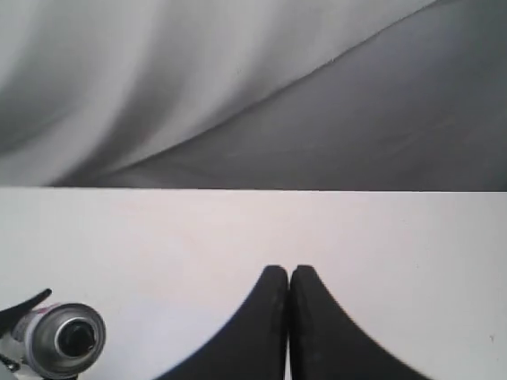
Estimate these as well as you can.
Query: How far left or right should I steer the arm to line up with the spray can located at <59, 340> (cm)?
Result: 17.4 centimeters left.
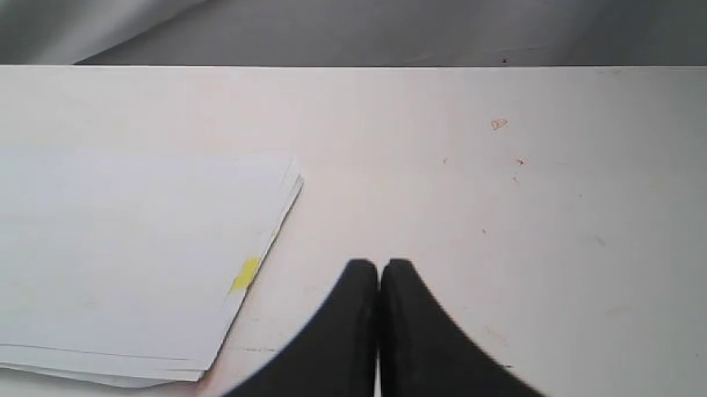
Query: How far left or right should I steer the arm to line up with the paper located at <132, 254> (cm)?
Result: 16.4 centimeters left.
